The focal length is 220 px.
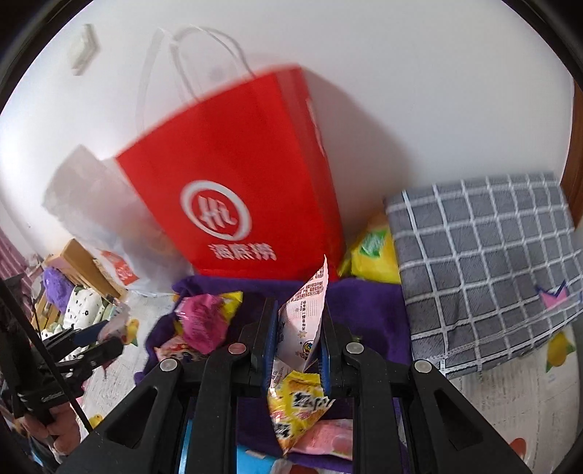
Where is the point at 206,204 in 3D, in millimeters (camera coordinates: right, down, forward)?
(-98, -47, 226)

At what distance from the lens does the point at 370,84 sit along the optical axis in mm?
195

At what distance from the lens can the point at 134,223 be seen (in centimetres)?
28.6

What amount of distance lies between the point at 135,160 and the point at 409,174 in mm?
346

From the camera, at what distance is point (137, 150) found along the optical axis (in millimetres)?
185

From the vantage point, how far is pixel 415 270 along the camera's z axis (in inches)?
8.72

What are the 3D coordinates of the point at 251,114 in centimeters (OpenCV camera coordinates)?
(-3.5, -10.5, 15.1)

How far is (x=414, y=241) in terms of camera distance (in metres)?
0.237

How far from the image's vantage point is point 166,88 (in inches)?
8.45

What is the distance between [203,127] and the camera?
0.534ft

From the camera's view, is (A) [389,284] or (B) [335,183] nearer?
(A) [389,284]

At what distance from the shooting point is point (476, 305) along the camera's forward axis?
0.603ft

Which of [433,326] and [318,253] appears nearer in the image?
[433,326]

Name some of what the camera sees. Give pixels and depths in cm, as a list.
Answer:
- pale pink packet [302,317]: 9.5 cm
- folded grey checked cloth [485,263]: 20.0 cm

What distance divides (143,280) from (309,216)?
12.62 inches

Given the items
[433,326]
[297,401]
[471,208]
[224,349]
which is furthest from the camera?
[471,208]

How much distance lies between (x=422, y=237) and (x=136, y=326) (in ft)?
1.699

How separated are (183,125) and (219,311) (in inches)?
9.11
